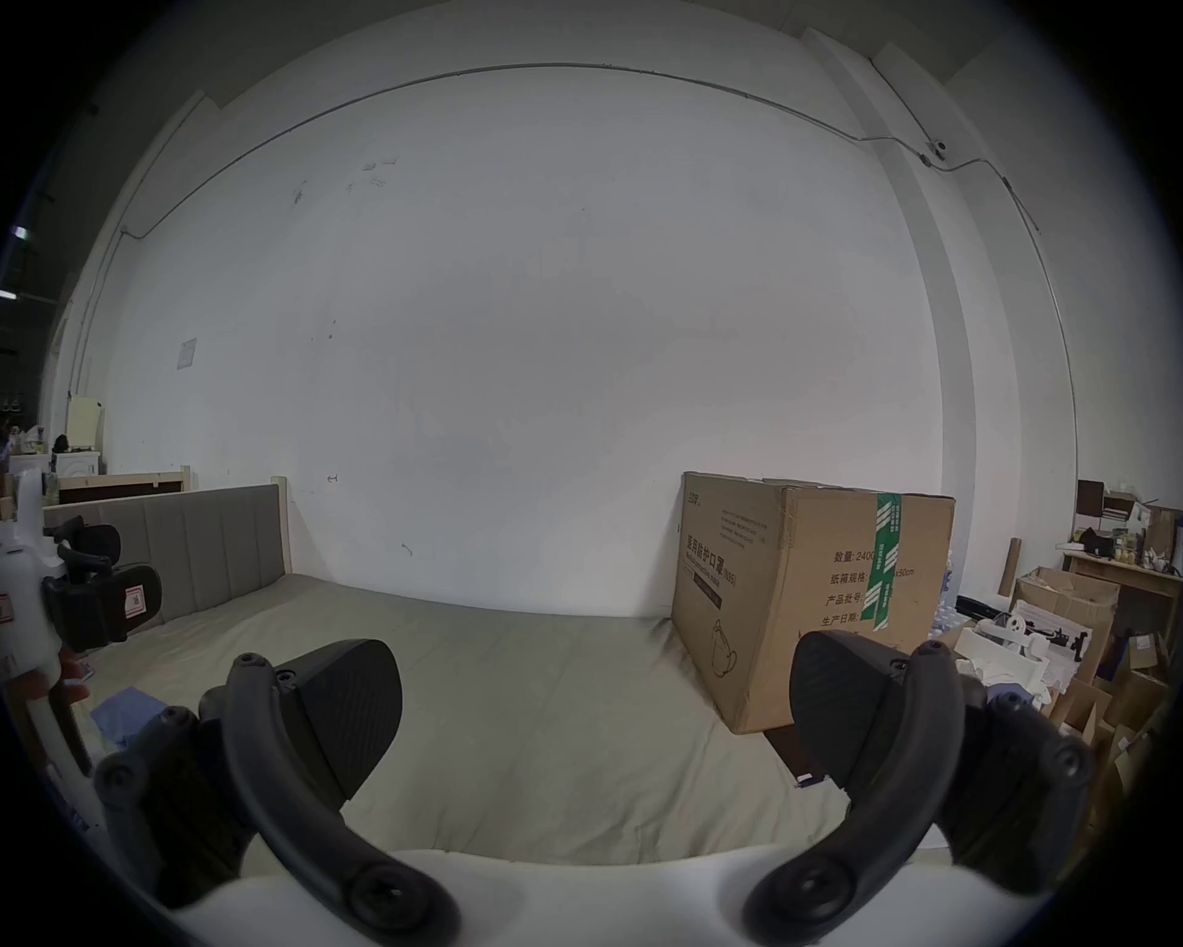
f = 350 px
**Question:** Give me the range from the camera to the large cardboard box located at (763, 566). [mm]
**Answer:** 565 mm

